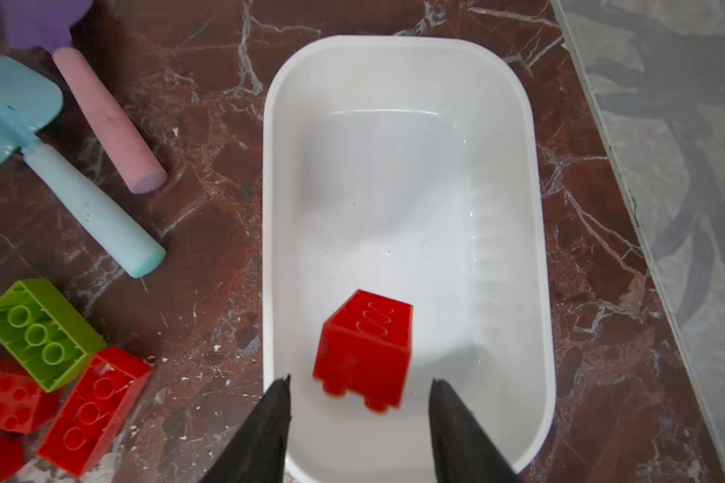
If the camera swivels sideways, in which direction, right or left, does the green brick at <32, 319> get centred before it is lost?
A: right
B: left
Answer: B
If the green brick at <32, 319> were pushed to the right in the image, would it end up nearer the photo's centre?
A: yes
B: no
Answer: A
